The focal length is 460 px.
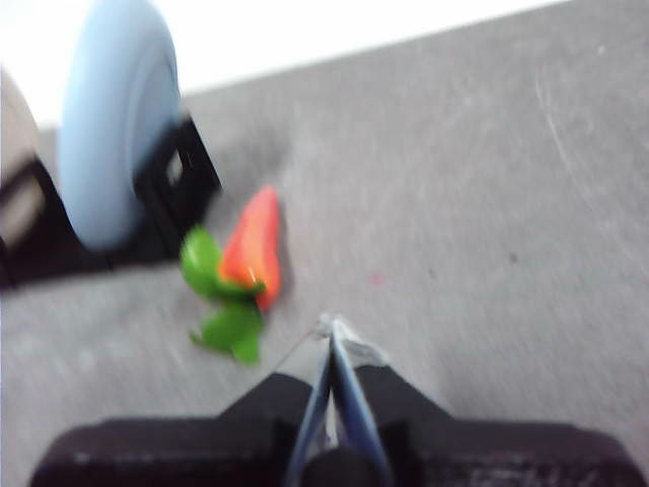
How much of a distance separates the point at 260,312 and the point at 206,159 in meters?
0.205

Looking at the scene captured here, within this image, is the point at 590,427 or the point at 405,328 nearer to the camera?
the point at 590,427

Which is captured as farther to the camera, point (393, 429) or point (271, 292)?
point (271, 292)

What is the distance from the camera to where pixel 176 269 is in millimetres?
375

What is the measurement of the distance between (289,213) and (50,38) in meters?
0.559

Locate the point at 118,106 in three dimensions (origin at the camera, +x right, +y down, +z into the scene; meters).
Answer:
(-0.136, -0.086, 0.291)

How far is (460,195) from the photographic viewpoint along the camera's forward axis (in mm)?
364

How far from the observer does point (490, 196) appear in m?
0.354

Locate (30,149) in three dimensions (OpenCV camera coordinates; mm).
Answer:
(-285, -88, 434)

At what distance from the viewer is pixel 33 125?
0.443 m

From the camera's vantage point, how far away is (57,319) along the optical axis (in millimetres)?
359

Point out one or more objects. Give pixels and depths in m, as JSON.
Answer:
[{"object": "carrot", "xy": [255, 249], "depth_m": 0.319}, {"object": "blue plate", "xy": [114, 138], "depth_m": 0.295}]

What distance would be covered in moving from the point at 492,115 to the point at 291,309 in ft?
0.955

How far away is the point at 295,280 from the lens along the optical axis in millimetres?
331

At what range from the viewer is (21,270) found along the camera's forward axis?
1.282 feet

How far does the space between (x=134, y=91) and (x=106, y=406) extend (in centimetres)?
20.1

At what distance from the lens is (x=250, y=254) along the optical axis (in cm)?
31.1

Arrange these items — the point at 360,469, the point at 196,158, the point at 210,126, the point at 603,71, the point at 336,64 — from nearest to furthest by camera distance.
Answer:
the point at 360,469 < the point at 196,158 < the point at 603,71 < the point at 210,126 < the point at 336,64
